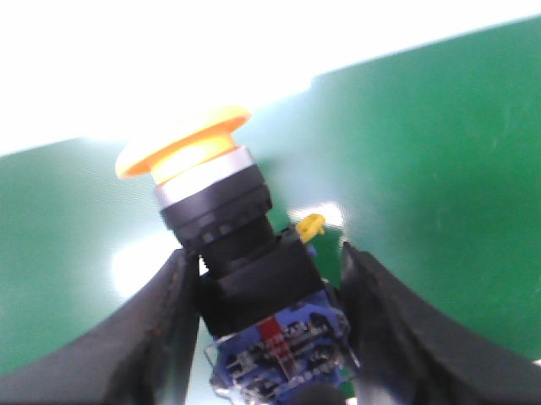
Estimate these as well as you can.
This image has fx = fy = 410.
Would point [488, 110] be more than 10 centimeters from the camera in this shot? (yes/no)
yes
Is point [41, 304] in front of point [363, 321], as seen from the camera? (yes/no)
no
Point [213, 336]: less than 14 centimeters from camera? (yes/no)
yes
Range to point [237, 184]?
11 centimeters.
Is point [310, 314] less than 6.7 centimeters from the camera? (yes/no)
no
Checking: how far is point [187, 278] from my camera right now?
It's about 10 centimeters away.
Estimate, in the real 3D scene, the distance from point [213, 336] to point [488, 110].
I get 17 centimeters.
